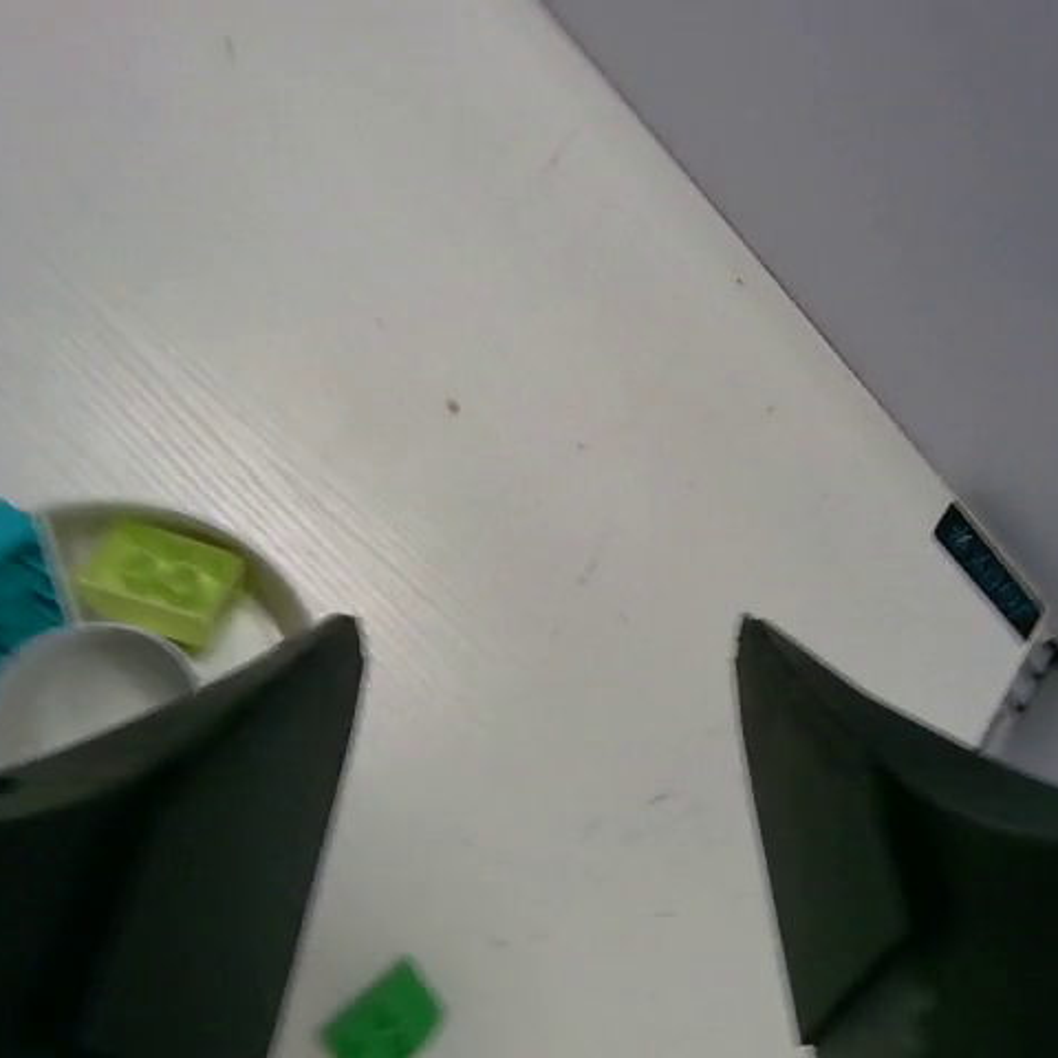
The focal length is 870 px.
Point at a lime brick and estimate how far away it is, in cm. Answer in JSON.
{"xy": [159, 578], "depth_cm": 30.3}
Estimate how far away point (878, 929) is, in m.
0.078
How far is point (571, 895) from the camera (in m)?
0.435
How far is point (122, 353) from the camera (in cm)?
38.3
